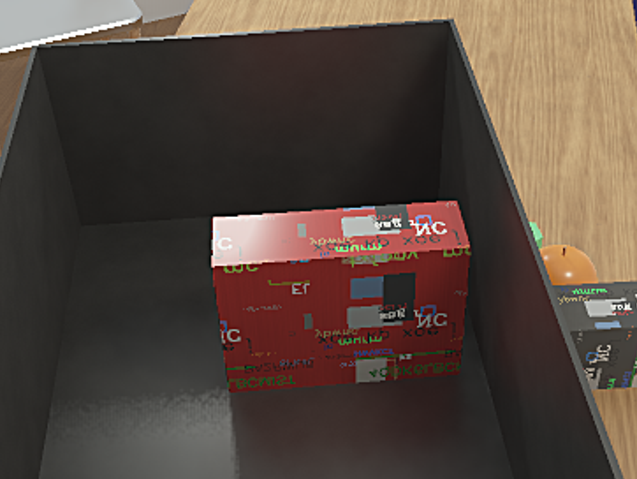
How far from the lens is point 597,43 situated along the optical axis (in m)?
1.35

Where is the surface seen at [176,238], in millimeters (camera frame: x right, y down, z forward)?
(-150, -1, 1057)

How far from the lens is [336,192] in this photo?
1.07m

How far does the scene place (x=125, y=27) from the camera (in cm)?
232.0

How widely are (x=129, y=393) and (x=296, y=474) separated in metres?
0.18

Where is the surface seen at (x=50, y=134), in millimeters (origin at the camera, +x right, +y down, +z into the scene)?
(-259, -101, 965)

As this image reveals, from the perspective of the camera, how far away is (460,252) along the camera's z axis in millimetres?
803

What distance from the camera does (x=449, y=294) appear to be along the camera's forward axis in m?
0.83

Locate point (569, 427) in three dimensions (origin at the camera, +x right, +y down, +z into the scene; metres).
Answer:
(0.161, 0.120, 0.633)

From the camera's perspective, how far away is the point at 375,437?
0.85m

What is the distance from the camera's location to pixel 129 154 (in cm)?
102.4

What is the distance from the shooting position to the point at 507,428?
81.8 centimetres

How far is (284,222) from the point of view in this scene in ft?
2.73
